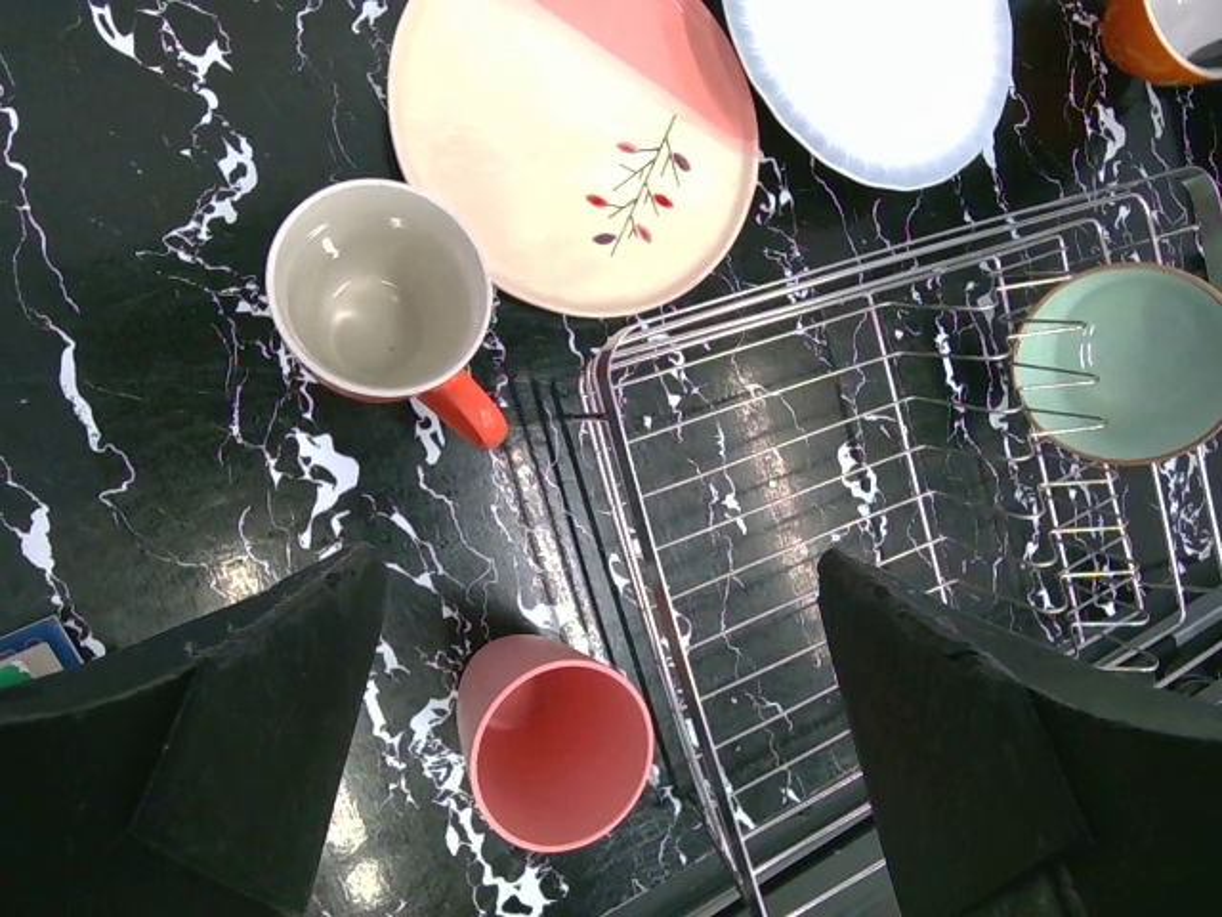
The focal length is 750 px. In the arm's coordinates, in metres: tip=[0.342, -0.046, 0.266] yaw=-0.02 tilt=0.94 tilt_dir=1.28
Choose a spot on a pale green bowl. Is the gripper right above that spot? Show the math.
Pale green bowl: pixel (1142, 362)
Going straight down, the gripper lands at: (441, 514)
Gap right in the picture ~ 0.404 m
Gap up in the picture ~ 0.093 m
Picture right, in the arm's axes = (cos(yaw), sin(yaw)) = (cos(-0.02), sin(-0.02)) = (1.000, -0.020)
Picture up, in the arm's axes = (-sin(yaw), cos(yaw)) = (0.020, 1.000)
Move = gap right * picture right + gap up * picture up = 0.404 * (1.000, -0.020) + 0.093 * (0.020, 1.000) = (0.406, 0.085) m
Goal = tip + move = (0.342, -0.046) + (0.406, 0.085) = (0.748, 0.039) m
Length of the move = sqrt(0.406**2 + 0.085**2) = 0.415 m
Lined up (within 0.02 m)? 0.415 >= 0.02, so no
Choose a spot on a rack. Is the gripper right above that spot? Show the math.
Rack: pixel (787, 419)
Going straight down, the gripper lands at: (441, 514)
Gap right in the picture ~ 0.209 m
Gap up in the picture ~ 0.058 m
Picture right, in the arm's axes = (cos(yaw), sin(yaw)) = (cos(-0.02), sin(-0.02)) = (1.000, -0.020)
Picture up, in the arm's axes = (-sin(yaw), cos(yaw)) = (0.020, 1.000)
Move = gap right * picture right + gap up * picture up = 0.209 * (1.000, -0.020) + 0.058 * (0.020, 1.000) = (0.210, 0.054) m
Goal = tip + move = (0.342, -0.046) + (0.210, 0.054) = (0.552, 0.008) m
Length of the move = sqrt(0.210**2 + 0.054**2) = 0.217 m
Lined up (within 0.02 m)? 0.217 >= 0.02, so no
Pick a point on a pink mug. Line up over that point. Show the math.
Pink mug: pixel (554, 726)
Going straight down, the gripper lands at: (441, 514)
Gap right in the picture ~ 0.055 m
Gap up in the picture ~ -0.107 m
Picture right, in the arm's axes = (cos(yaw), sin(yaw)) = (cos(-0.02), sin(-0.02)) = (1.000, -0.020)
Picture up, in the arm's axes = (-sin(yaw), cos(yaw)) = (0.020, 1.000)
Move = gap right * picture right + gap up * picture up = 0.055 * (1.000, -0.020) + (-0.107) * (0.020, 1.000) = (0.053, -0.108) m
Goal = tip + move = (0.342, -0.046) + (0.053, -0.108) = (0.395, -0.154) m
Length of the move = sqrt(0.053**2 + (-0.108)**2) = 0.120 m
Lined up before the move (within 0.02 m)? 0.120 >= 0.02, so no
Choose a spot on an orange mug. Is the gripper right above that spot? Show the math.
Orange mug: pixel (379, 287)
Going straight down, the gripper lands at: (441, 514)
Gap right in the picture ~ -0.033 m
Gap up in the picture ~ 0.112 m
Picture right, in the arm's axes = (cos(yaw), sin(yaw)) = (cos(-0.02), sin(-0.02)) = (1.000, -0.020)
Picture up, in the arm's axes = (-sin(yaw), cos(yaw)) = (0.020, 1.000)
Move = gap right * picture right + gap up * picture up = -0.033 * (1.000, -0.020) + 0.112 * (0.020, 1.000) = (-0.031, 0.113) m
Goal = tip + move = (0.342, -0.046) + (-0.031, 0.113) = (0.311, 0.067) m
Length of the move = sqrt((-0.031)**2 + 0.113**2) = 0.117 m
Lined up (within 0.02 m)? 0.117 >= 0.02, so no
